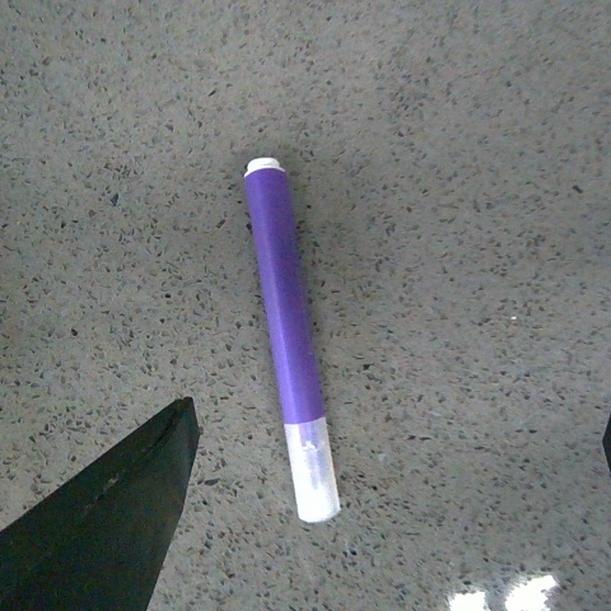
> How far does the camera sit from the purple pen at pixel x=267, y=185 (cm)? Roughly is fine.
about 18 centimetres
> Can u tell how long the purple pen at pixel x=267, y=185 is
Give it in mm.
about 132 millimetres
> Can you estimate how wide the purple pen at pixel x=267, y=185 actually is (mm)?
about 14 millimetres
